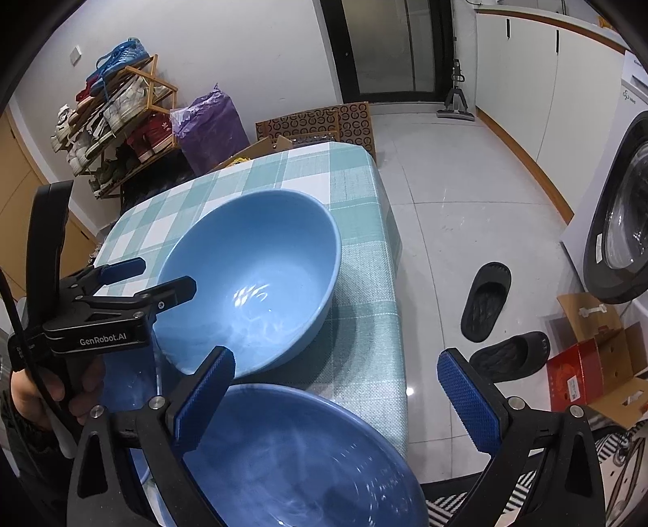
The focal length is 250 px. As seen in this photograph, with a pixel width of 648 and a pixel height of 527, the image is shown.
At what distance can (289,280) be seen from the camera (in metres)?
0.250

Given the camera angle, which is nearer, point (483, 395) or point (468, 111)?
point (483, 395)

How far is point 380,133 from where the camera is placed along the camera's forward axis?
4.278 feet

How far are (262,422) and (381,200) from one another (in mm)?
282

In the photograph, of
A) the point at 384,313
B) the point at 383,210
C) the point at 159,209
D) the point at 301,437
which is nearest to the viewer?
the point at 301,437

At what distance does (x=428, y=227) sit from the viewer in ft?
2.716

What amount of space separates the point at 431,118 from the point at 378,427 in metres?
1.758

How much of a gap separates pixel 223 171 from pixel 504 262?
2.808ft

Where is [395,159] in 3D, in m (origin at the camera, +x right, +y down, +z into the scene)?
(0.342, -0.510, 1.109)

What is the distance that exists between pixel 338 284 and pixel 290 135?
0.920 meters

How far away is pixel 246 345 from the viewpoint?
22.3 centimetres

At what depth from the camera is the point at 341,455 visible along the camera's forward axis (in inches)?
5.13

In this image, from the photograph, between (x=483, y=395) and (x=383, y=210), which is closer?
(x=483, y=395)

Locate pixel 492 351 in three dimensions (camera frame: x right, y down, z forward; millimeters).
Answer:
(448, 229, 524)

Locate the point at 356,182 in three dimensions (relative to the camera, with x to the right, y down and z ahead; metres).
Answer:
(0.045, -0.115, 0.337)

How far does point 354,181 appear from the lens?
34.0 centimetres

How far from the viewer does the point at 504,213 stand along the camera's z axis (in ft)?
2.606

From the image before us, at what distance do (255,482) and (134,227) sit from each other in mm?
567

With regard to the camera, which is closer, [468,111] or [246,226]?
[246,226]

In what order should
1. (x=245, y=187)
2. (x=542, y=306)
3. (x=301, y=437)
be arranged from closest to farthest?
(x=301, y=437) < (x=245, y=187) < (x=542, y=306)

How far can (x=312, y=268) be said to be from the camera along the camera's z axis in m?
0.233

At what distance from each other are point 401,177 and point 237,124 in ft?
2.402

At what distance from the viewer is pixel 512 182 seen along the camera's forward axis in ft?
2.901
